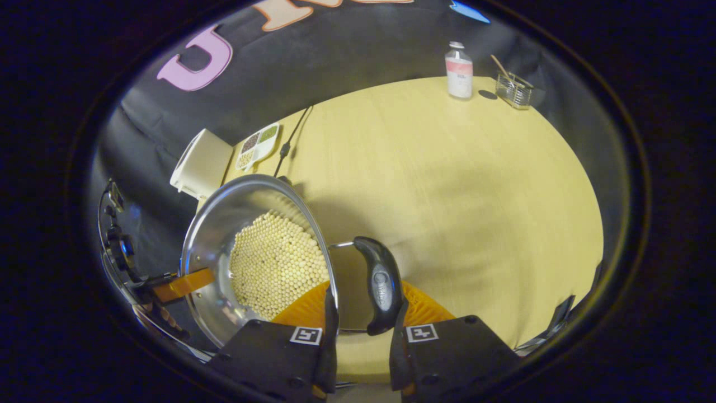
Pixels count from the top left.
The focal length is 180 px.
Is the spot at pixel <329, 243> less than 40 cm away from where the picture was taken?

Yes

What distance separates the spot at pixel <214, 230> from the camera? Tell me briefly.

Depth: 20.3 cm.

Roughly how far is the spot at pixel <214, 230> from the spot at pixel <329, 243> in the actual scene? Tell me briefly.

Just about 18.7 cm.

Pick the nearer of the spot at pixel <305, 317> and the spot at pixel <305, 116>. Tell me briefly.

The spot at pixel <305, 317>, it seems.

